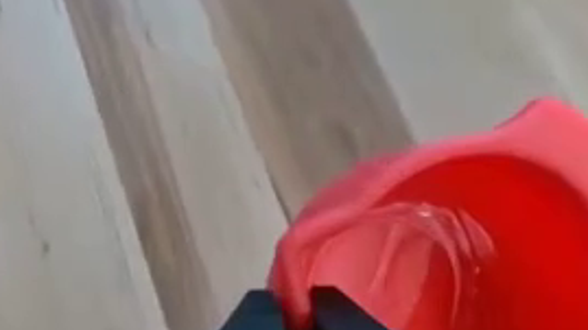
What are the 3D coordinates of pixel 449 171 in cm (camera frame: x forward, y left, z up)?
(12.6, -2.6, -0.1)

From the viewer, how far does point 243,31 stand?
23.3 cm

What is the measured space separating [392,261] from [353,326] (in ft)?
0.145

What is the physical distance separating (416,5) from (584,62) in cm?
5.2

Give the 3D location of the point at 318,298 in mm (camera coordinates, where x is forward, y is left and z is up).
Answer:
(100, -3, -19)

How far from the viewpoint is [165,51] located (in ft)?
0.771

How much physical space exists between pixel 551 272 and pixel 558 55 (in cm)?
9.9

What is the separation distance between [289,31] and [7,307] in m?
0.126

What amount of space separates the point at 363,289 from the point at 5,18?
182 millimetres

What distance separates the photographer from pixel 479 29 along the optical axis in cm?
22.3

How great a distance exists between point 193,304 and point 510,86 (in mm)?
113

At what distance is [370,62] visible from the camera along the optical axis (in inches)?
8.83

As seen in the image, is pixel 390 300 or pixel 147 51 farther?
pixel 147 51

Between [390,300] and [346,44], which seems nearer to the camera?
[390,300]

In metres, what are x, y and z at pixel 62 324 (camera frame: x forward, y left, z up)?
(0.210, 0.072, -0.049)

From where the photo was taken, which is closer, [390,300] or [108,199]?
[390,300]

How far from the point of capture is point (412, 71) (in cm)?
22.2

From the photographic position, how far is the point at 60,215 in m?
0.222

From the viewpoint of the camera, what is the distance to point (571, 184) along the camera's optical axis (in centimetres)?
12.7

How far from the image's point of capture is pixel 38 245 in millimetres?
219

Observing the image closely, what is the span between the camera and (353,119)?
219 millimetres
